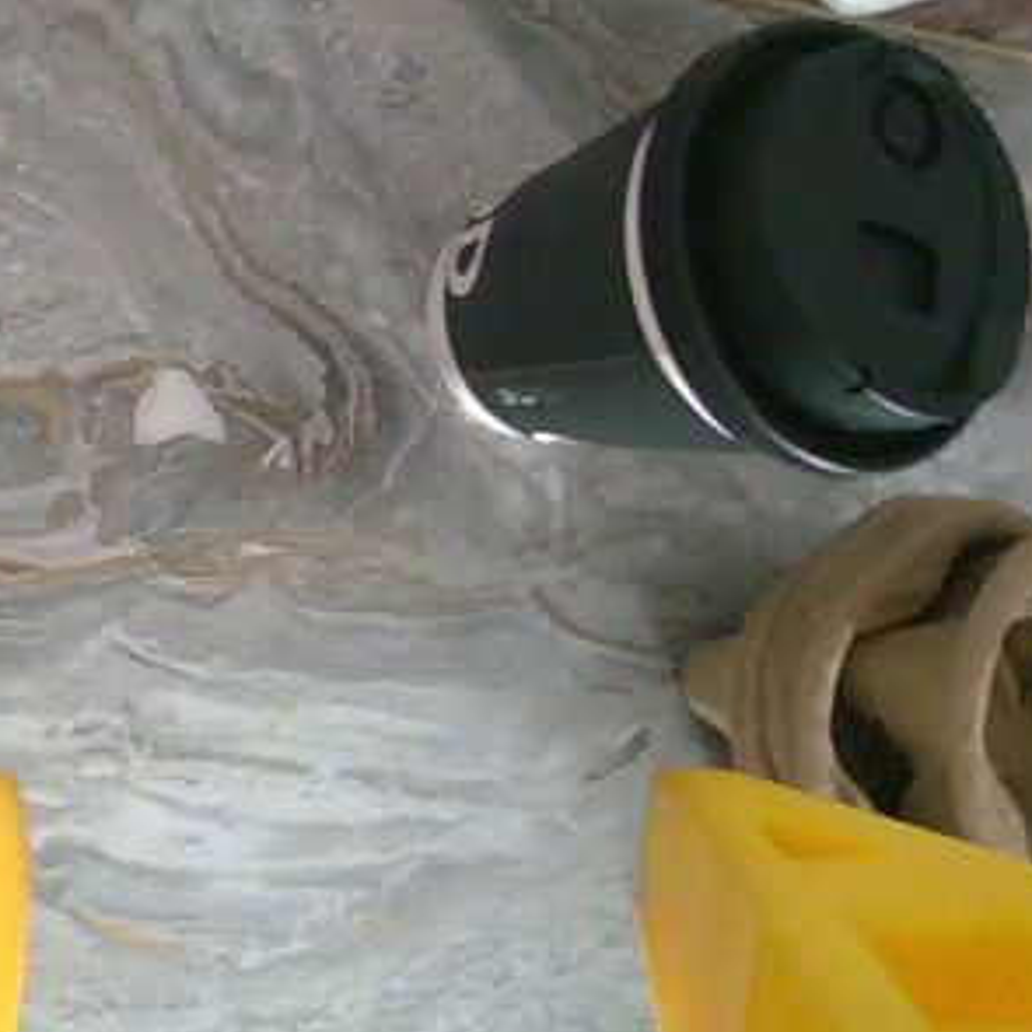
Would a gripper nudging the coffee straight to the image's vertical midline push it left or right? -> left
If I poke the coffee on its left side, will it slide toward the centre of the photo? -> no
